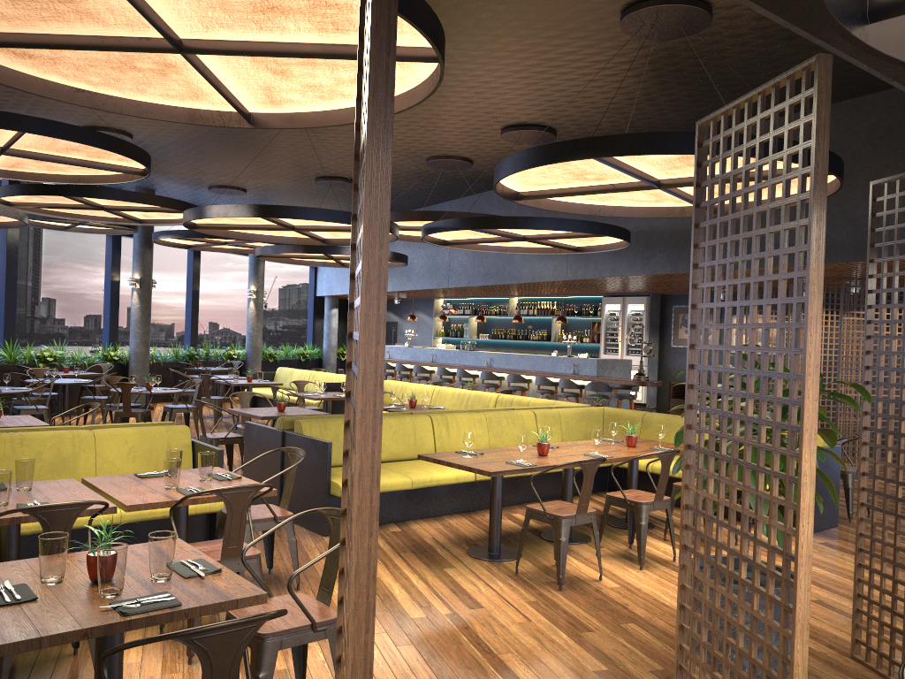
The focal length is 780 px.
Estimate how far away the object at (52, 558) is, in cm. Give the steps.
Edges: (53, 531), (53, 584)
True size ≈ 19.9 cm
Size in pixels = 584 − 531 = 53 px
Depth = focal length × true size ÷ size in pixels = 780 × 19.9 ÷ 53 = 292.9 cm
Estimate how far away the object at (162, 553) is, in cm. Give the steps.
Edges: (162, 530), (162, 583)
True size ≈ 20.3 cm
Size in pixels = 583 − 530 = 53 px
Depth = focal length × true size ÷ size in pixels = 780 × 20.3 ÷ 53 = 298.8 cm
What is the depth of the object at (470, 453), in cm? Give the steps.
Edges: (454, 452), (483, 455)
True size ≈ 24.1 cm
Size in pixels = √((483 − 454)² + (455 − 452)²) = 29 px
Depth = focal length × true size ÷ size in pixels = 780 × 24.1 ÷ 29 = 648.2 cm
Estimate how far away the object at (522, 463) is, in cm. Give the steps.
Edges: (506, 461), (536, 465)
True size ≈ 23.2 cm
Size in pixels = √((536 − 506)² + (465 − 461)²) = 30 px
Depth = focal length × true size ÷ size in pixels = 780 × 23.2 ÷ 30 = 603.2 cm
